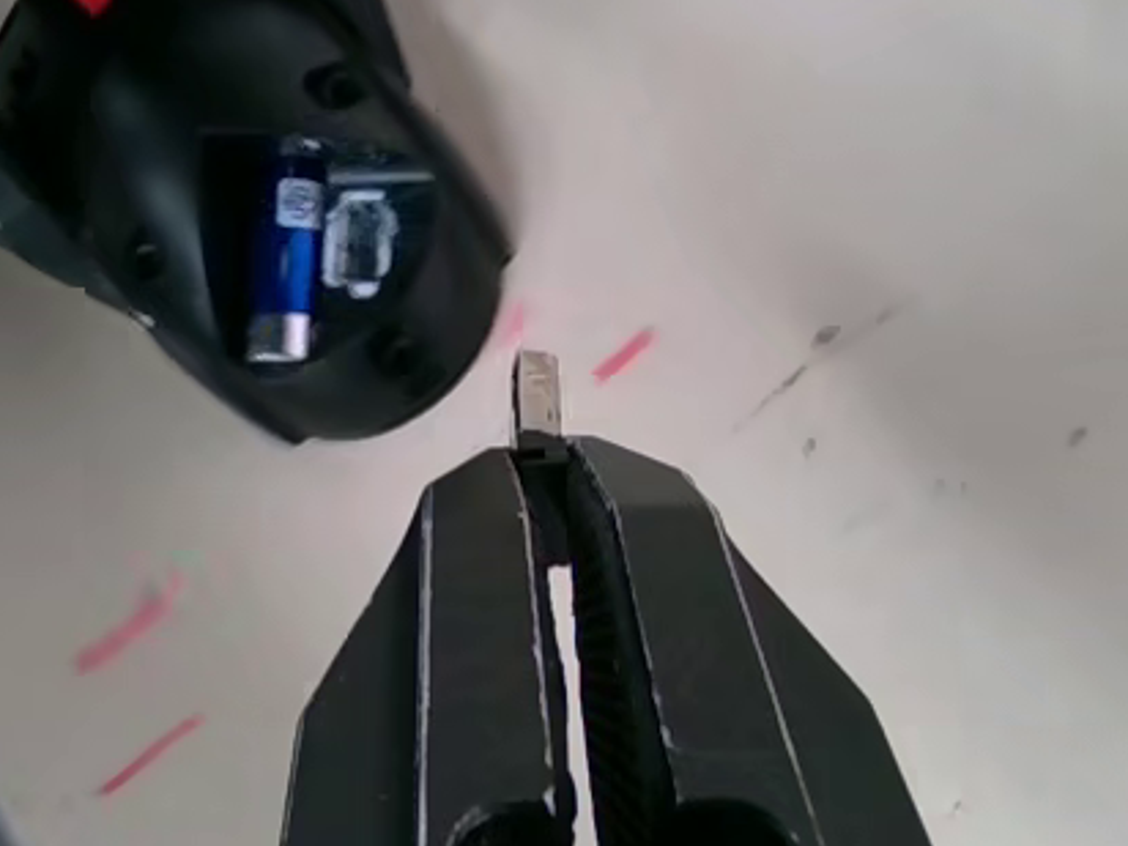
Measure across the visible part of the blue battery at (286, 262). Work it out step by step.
Real span ~ 3.7 cm
Endpoints: (277, 362), (299, 139)
Apparent span = sqrt((299 - 277)**2 + (362 - 139)**2) = 224 px
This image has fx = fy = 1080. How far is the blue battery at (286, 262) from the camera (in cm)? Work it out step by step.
Depth = focal length * real span / apparent span = 1080 * 3.7 / 224 = 17.8 cm
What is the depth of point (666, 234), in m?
0.186
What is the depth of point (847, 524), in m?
0.172
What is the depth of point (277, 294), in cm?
17.7
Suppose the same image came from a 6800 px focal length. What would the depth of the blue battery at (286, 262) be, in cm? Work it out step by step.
Depth = focal length * real span / apparent span = 6800 * 3.7 / 224 = 112.3 cm
